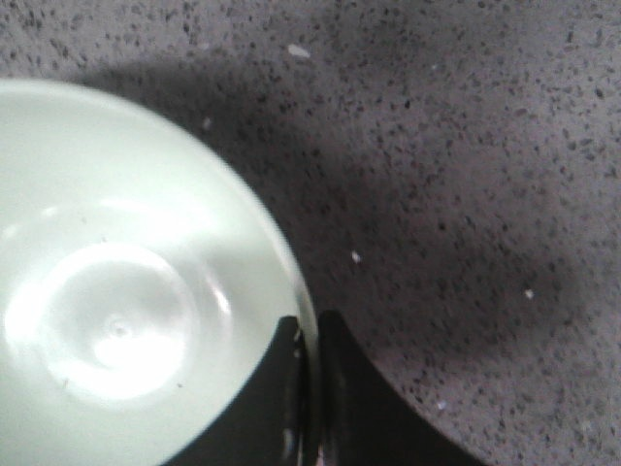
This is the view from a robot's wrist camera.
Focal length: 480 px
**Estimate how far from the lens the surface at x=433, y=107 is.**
~16.0 centimeters

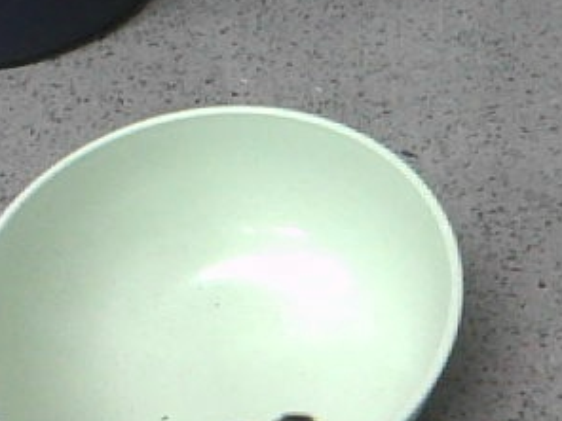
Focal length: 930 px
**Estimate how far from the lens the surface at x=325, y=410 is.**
~28.2 centimeters

